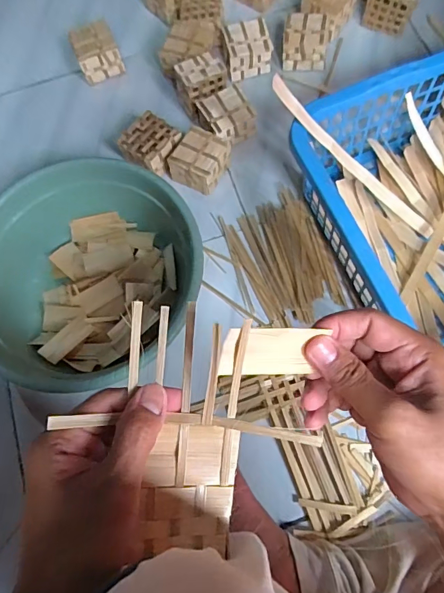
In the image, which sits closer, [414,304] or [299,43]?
[414,304]

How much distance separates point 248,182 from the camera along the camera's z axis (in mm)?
656

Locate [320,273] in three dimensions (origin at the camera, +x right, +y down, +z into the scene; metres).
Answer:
(0.140, -0.033, 0.600)

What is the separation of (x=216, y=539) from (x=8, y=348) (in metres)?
0.379

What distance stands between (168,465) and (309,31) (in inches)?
26.80

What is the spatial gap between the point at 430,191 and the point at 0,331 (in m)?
0.618

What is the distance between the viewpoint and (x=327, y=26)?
2.272 ft

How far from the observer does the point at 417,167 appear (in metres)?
0.609

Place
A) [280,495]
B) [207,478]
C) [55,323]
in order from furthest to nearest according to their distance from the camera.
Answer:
[55,323], [280,495], [207,478]

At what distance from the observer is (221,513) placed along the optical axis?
0.846 feet

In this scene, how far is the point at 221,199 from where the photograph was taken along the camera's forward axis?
64.8 centimetres

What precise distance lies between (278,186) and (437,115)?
0.254 meters

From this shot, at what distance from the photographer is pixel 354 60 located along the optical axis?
2.354 ft

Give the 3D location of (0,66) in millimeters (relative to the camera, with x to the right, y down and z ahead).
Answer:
(-392, -407, 743)

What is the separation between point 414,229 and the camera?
1.967 feet

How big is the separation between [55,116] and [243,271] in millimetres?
429

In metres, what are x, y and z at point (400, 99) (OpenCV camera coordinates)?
(0.239, -0.264, 0.564)

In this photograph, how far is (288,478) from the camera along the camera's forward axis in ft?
1.746

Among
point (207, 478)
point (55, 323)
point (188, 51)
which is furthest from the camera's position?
point (188, 51)

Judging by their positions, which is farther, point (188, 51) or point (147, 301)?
point (188, 51)

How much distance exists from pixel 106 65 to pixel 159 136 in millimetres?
189

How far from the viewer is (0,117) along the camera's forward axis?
2.363 ft

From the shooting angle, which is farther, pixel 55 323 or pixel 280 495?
pixel 55 323
